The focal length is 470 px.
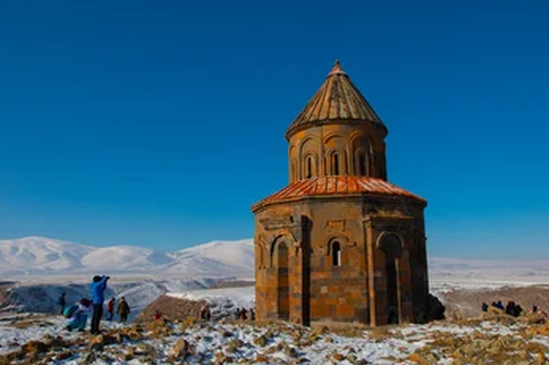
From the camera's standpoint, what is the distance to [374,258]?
1494cm

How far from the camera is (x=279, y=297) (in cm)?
1570

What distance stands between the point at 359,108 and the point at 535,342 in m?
10.7

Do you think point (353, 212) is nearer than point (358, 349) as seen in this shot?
No

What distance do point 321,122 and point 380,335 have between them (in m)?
8.57

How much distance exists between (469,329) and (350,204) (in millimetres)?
5135

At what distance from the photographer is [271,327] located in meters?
13.2

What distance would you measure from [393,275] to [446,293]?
37333mm

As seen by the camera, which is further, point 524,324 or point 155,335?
point 524,324

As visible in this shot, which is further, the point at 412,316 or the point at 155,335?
the point at 412,316

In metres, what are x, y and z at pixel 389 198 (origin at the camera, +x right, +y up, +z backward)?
(3.88, -0.54, -15.53)

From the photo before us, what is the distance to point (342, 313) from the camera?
48.6 feet

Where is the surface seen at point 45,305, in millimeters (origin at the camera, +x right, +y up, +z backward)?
(-22645, -12287, -47481)

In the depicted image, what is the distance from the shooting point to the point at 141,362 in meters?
9.05

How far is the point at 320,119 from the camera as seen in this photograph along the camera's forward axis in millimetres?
18096

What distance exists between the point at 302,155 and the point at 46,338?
11.0 meters

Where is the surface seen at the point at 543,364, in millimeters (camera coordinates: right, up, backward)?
(4916, -3325, -8321)

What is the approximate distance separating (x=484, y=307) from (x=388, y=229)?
9.81 m

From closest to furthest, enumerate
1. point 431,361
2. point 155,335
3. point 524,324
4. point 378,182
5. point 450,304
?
1. point 431,361
2. point 155,335
3. point 524,324
4. point 378,182
5. point 450,304

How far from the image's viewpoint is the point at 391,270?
15.5 meters

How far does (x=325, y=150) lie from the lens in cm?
1807

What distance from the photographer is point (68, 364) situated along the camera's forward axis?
8796 mm

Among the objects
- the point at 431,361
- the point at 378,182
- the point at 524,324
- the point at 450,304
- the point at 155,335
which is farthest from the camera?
the point at 450,304
